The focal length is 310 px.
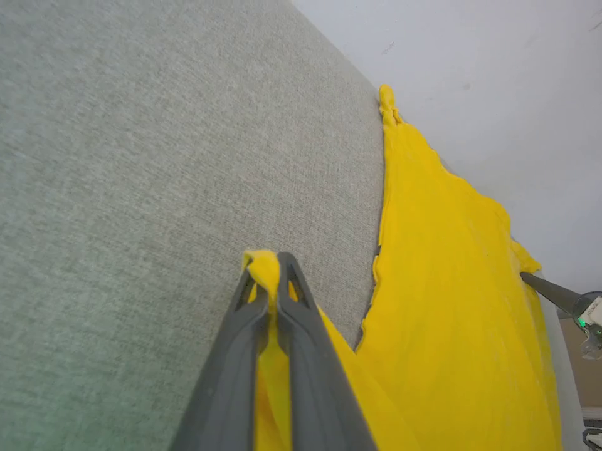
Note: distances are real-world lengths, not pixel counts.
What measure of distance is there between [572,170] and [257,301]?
70.0cm

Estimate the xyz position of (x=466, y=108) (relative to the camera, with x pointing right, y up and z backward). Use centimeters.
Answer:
(26.0, 18.5, -49.1)

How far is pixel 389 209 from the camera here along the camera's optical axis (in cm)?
21.7

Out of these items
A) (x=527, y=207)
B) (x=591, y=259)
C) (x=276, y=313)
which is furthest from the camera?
(x=591, y=259)

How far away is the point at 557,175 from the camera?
57.6cm

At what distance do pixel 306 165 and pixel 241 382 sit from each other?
13.5 centimetres

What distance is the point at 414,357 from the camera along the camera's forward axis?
18.0 cm

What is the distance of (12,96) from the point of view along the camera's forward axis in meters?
0.094

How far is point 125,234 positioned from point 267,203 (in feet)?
0.214

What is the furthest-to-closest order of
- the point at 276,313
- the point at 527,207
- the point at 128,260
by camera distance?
the point at 527,207 → the point at 128,260 → the point at 276,313

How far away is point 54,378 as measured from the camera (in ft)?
0.271

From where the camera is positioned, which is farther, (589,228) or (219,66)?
(589,228)

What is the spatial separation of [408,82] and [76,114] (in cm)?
47.2

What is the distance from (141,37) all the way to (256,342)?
0.478 ft

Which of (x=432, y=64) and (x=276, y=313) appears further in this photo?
(x=432, y=64)

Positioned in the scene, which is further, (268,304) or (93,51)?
(93,51)

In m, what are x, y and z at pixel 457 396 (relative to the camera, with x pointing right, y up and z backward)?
(0.095, -0.104, -0.194)

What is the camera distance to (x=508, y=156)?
1.823 feet

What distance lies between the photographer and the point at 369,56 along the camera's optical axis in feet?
1.455

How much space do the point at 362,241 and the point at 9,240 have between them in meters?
0.160

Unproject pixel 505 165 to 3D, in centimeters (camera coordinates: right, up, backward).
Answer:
(37.3, 11.0, -57.7)

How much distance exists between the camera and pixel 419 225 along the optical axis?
0.236 meters

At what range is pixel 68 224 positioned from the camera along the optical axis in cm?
9.4
